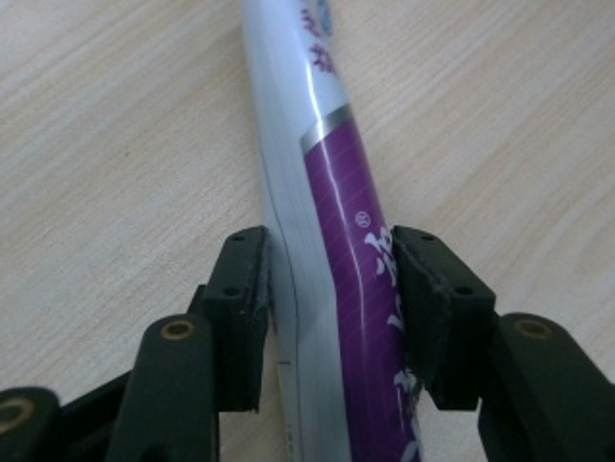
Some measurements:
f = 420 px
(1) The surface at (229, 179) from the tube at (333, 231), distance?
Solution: Roughly 5.2 cm.
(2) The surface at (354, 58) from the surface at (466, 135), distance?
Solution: Roughly 4.3 cm.
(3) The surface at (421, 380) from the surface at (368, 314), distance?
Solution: Roughly 1.5 cm.
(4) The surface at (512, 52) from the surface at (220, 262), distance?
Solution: Roughly 12.2 cm.
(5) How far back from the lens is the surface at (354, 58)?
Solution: Roughly 13.6 cm.
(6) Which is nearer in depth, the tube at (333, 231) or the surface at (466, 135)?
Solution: The tube at (333, 231).
